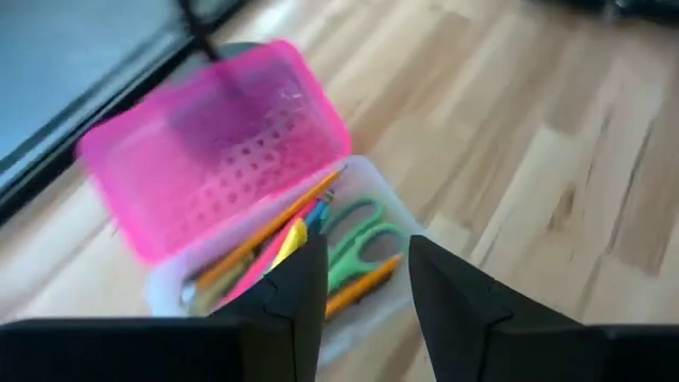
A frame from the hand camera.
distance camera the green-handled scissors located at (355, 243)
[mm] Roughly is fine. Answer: 300
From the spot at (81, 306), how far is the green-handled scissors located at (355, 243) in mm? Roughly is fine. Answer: 259
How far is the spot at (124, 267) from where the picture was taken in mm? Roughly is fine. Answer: 324
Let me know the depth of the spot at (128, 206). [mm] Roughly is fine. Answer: 297
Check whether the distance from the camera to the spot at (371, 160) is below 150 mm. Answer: no
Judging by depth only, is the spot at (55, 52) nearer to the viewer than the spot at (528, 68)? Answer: no
